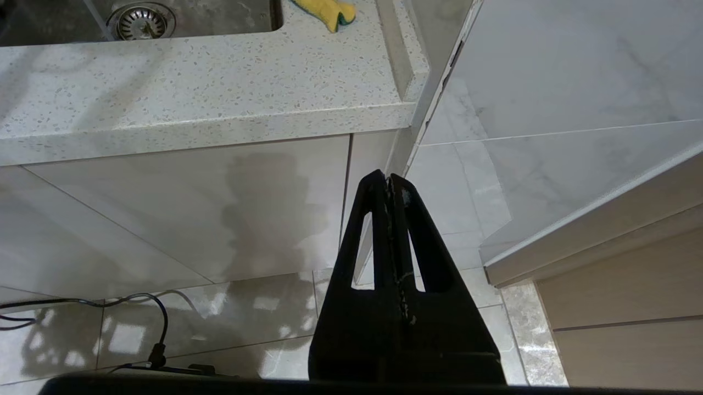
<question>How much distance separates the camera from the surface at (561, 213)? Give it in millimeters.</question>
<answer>roughly 636 millimeters</answer>
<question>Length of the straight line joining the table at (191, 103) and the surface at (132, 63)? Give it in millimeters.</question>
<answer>roughly 71 millimeters</answer>
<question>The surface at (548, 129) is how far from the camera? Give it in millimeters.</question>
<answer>roughly 351 millimeters</answer>
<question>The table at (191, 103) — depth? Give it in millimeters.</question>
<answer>roughly 293 millimeters</answer>
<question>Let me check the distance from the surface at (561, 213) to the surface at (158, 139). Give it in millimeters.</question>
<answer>roughly 639 millimeters</answer>
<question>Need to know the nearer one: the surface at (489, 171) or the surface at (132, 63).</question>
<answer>the surface at (132, 63)</answer>
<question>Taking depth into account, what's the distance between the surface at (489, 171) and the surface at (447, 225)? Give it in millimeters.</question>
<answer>roughly 214 millimeters</answer>
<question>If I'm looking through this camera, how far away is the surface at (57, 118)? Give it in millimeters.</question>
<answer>roughly 279 millimeters</answer>
